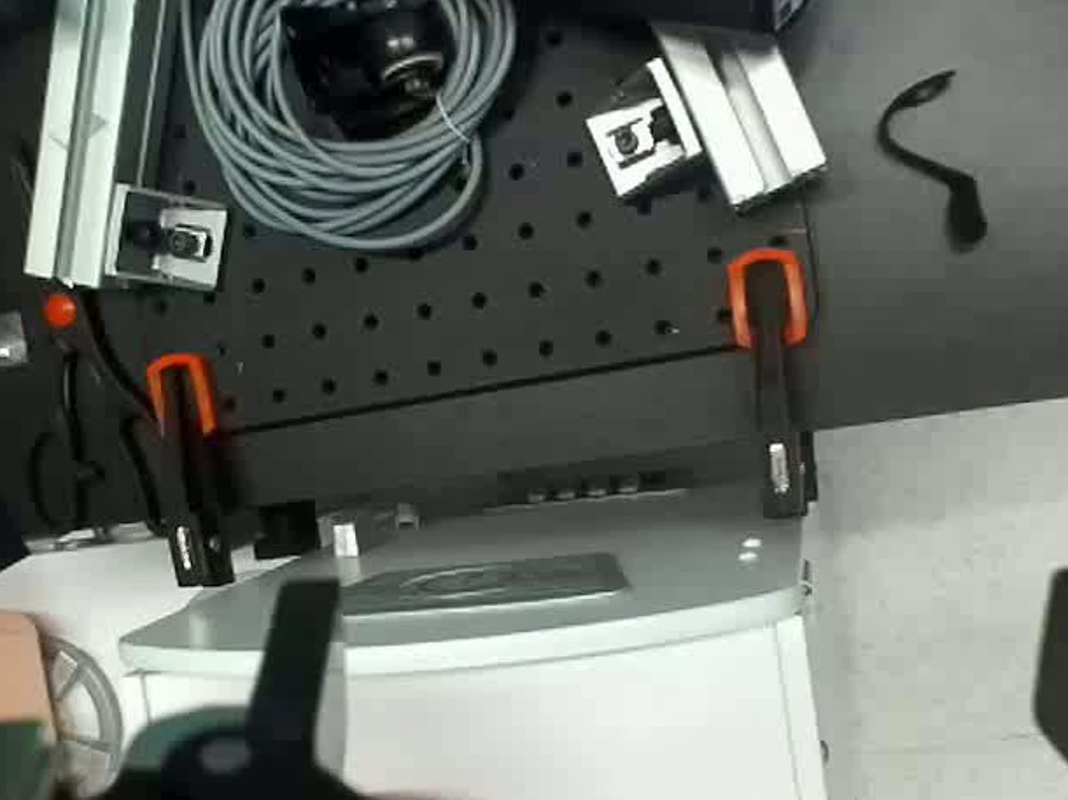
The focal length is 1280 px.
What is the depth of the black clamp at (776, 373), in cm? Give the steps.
Actual span: about 11.0 cm
Opposite edges: (761, 248), (795, 518)
Span in the image = sqrt((795 - 761)^2 + (518 - 248)^2) = 272 px
Distance from the camera = focal length * actual span / span in the image = 1280 * 11.0 / 272 = 51.8 cm
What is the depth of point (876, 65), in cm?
52.1
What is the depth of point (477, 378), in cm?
56.6
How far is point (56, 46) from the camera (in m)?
0.556
